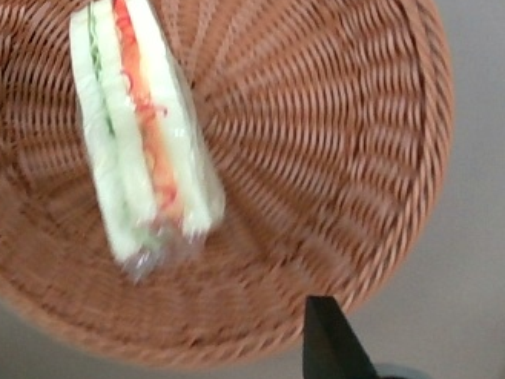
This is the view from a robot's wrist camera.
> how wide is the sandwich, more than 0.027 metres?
Yes.
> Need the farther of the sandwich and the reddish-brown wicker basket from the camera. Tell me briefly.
The reddish-brown wicker basket is further.
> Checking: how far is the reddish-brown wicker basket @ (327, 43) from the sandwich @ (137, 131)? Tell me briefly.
Estimated: 0.140 metres.
